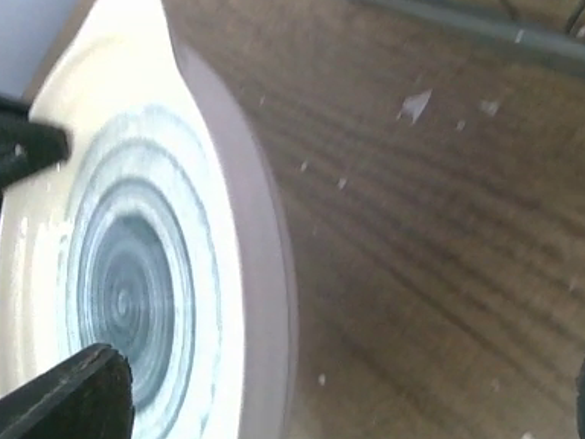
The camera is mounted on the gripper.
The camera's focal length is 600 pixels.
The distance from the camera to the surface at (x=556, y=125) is 0.250m.
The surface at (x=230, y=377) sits 0.140m from the camera.
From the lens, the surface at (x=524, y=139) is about 0.259m away.
